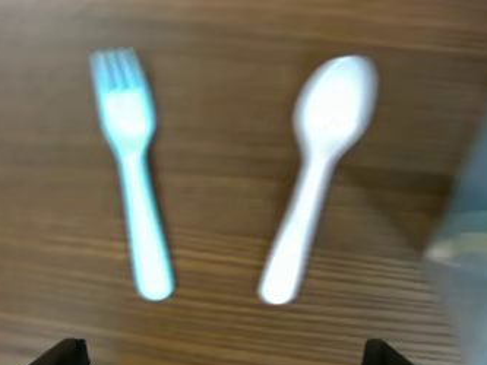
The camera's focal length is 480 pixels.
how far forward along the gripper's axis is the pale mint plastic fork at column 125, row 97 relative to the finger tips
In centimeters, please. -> The pale mint plastic fork at column 125, row 97 is 17 cm ahead.
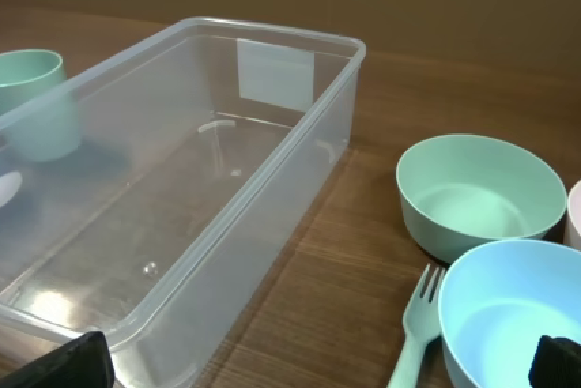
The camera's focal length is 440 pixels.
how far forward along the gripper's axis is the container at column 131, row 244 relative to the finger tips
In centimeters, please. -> The container at column 131, row 244 is 21 cm ahead.
